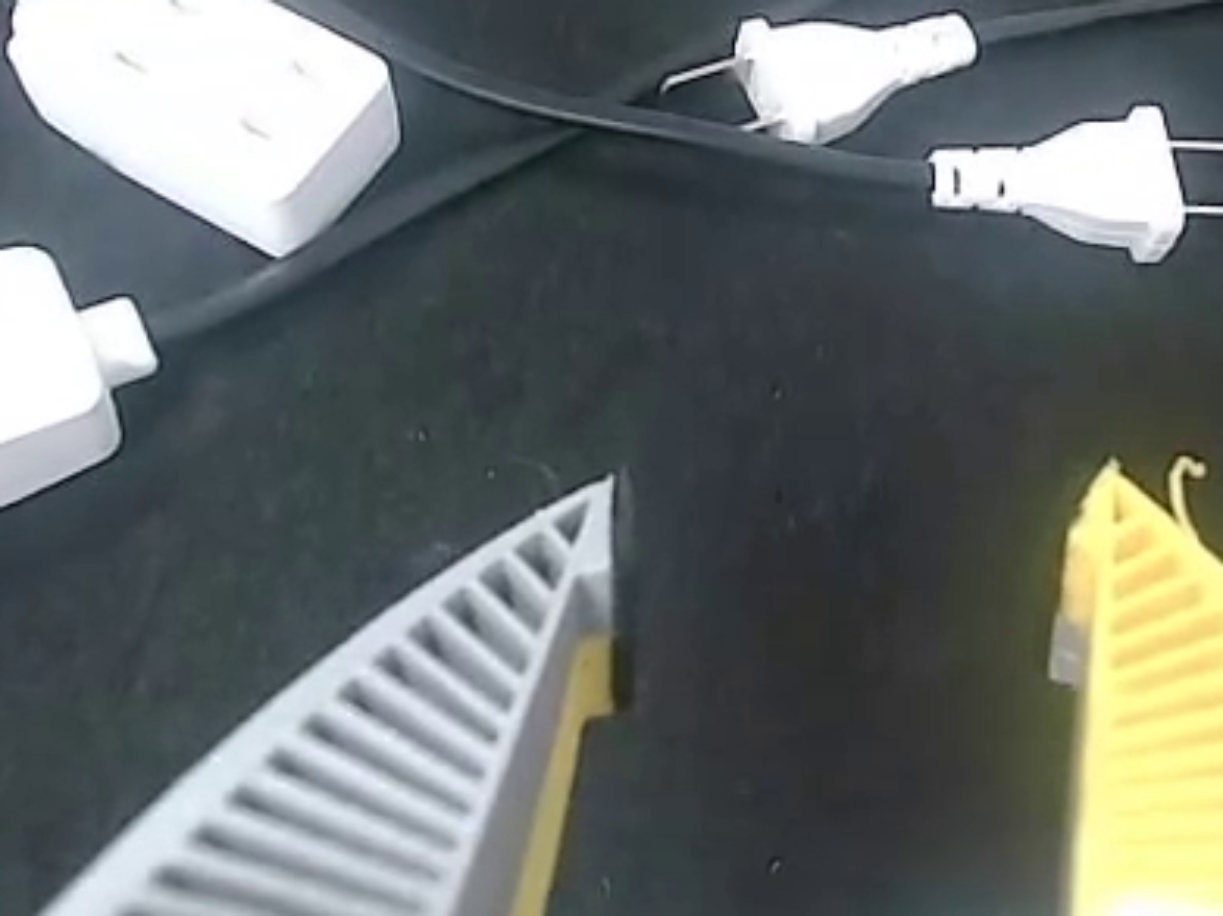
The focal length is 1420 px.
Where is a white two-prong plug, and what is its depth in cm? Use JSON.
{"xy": [1099, 182], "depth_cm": 22.0}
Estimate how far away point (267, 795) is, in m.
0.087
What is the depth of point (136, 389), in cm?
19.6
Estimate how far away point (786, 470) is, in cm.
20.3
